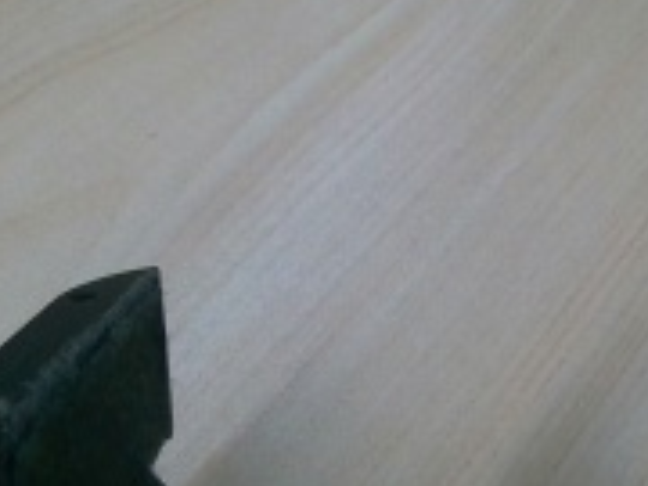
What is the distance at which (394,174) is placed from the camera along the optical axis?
146 millimetres

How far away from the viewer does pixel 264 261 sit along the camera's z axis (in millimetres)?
136

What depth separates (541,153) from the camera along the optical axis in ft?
0.49

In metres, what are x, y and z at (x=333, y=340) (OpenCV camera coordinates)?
(0.002, 0.016, 0.129)

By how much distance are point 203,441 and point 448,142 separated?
7.2cm

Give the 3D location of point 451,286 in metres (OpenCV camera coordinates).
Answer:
(0.022, 0.008, 0.134)

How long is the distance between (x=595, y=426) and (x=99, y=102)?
10.7 centimetres

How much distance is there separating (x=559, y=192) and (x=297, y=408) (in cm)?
6.4

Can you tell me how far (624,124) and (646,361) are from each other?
0.05 metres

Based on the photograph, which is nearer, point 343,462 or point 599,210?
point 343,462

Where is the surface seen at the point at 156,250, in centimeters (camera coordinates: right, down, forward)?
(-2.8, 0.1, 13.7)

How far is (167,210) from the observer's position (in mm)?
141

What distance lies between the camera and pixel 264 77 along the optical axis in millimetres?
157

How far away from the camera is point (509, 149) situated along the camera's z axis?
0.15m

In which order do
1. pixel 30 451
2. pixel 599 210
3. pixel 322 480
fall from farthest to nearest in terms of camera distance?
pixel 599 210 → pixel 322 480 → pixel 30 451

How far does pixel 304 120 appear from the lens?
15.2 centimetres

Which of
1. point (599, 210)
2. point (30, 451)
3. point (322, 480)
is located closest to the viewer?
point (30, 451)

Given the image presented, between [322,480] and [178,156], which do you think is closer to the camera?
[322,480]

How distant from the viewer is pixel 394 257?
13.7 centimetres

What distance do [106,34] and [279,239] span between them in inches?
2.33

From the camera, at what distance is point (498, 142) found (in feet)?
0.49

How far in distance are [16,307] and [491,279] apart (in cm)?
7.9

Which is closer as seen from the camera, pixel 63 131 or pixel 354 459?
pixel 354 459
